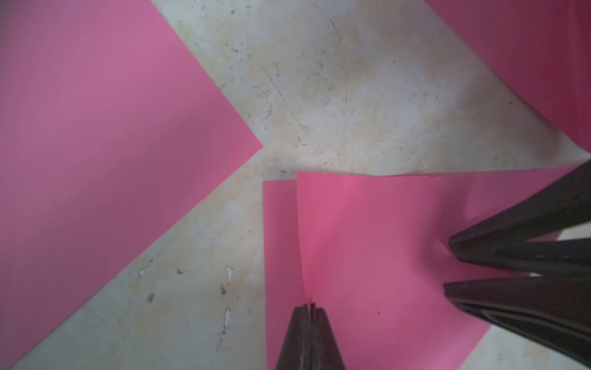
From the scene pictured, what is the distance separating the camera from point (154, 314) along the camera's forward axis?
106 mm

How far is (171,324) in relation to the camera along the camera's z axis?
4.17 inches

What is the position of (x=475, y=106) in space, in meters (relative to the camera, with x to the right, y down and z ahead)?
(0.097, -0.044, 0.114)

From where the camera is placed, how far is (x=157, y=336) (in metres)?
0.105

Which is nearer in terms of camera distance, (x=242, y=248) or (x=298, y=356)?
(x=298, y=356)

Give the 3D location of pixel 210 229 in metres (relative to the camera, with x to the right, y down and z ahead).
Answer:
(-0.048, 0.019, 0.109)

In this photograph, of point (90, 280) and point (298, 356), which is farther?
point (90, 280)

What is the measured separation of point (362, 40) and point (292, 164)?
3.04 inches

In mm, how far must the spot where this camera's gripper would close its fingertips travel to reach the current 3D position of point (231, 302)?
38

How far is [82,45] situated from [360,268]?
18.7 cm

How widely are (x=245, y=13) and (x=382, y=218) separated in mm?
131

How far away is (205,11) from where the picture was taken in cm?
11.7

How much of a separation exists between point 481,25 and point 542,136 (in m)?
0.067

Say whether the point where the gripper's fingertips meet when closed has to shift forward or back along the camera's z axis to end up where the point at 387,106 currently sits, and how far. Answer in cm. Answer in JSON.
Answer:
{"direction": "forward", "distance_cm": 1.9}

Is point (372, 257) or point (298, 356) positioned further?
point (372, 257)

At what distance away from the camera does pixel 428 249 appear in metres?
0.106

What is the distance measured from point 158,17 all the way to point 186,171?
8.3 centimetres

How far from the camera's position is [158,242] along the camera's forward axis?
0.355 feet

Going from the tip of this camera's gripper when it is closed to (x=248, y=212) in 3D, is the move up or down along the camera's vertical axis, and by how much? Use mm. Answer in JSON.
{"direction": "up", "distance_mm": 40}

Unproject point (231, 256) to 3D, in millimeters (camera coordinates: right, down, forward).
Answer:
(-36, 31, 108)

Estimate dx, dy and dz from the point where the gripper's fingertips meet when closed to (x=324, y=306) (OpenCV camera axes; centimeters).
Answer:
(1.2, 0.2, 0.7)

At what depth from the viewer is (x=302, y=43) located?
11.6 centimetres

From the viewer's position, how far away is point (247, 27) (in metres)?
0.117

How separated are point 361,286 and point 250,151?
0.087m

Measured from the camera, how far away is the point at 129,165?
11.0 cm
